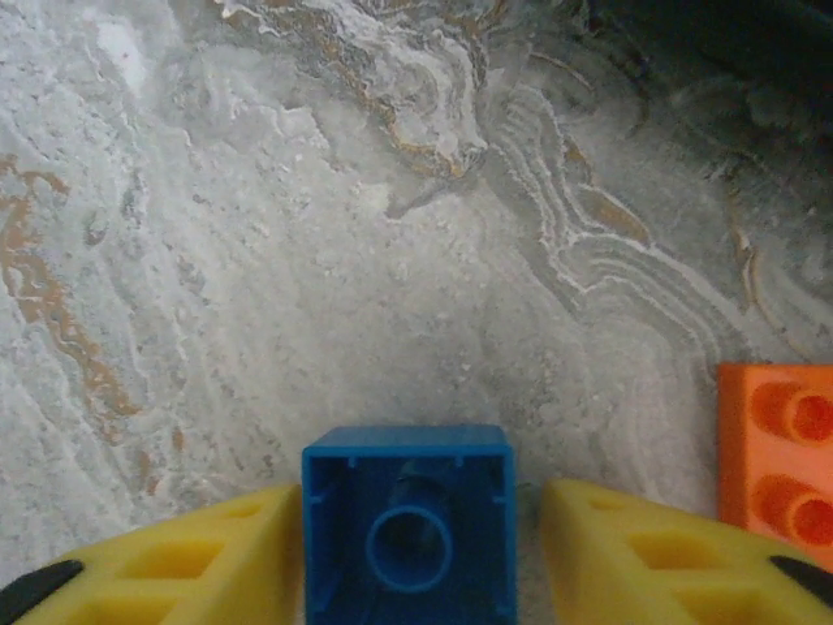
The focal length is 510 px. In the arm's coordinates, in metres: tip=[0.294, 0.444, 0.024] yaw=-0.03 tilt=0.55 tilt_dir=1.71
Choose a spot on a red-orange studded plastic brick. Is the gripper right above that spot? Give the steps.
Red-orange studded plastic brick: pixel (776, 406)
Going straight down, the gripper lands at: (424, 505)
Error right in the image ~ 0.059 m
Error up in the image ~ 0.017 m
Image right, in the arm's axes = (cos(yaw), sin(yaw)) = (cos(-0.03), sin(-0.03)) = (1.000, -0.030)
Image up, in the arm's axes = (-sin(yaw), cos(yaw)) = (0.030, 1.000)
Move = error right * image right + error up * image up = 0.059 * (1.000, -0.030) + 0.017 * (0.030, 1.000) = (0.060, 0.015) m
Target = tip + move = (0.294, 0.444) + (0.060, 0.015) = (0.354, 0.459) m
Distance to move = sqrt(0.060**2 + 0.015**2) = 0.062 m
Lined up (within 0.02 m)? 0.062 >= 0.02, so no
